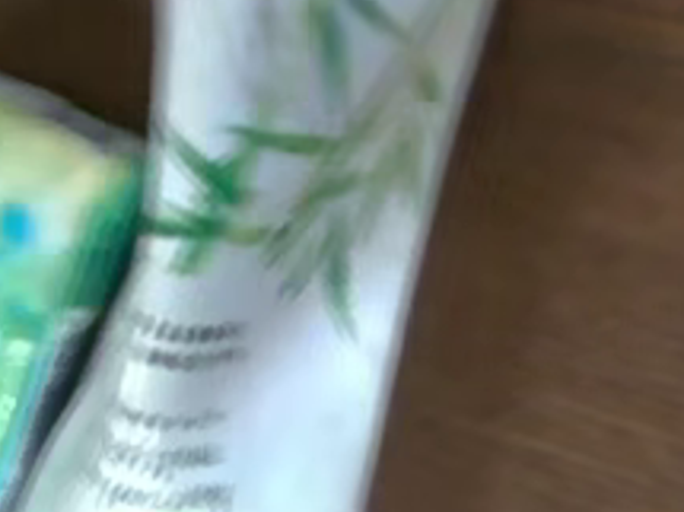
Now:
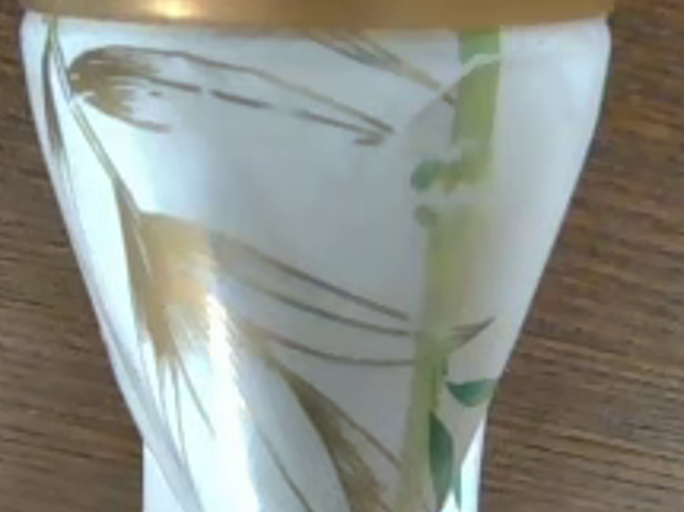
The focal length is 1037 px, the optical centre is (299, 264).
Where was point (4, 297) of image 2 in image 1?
hidden
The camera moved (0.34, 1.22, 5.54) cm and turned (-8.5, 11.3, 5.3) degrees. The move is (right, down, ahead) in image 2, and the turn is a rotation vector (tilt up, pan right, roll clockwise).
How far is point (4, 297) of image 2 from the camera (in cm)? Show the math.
Same point in image 1: hidden, so can't triangulate
Depth ~ 12.8 cm
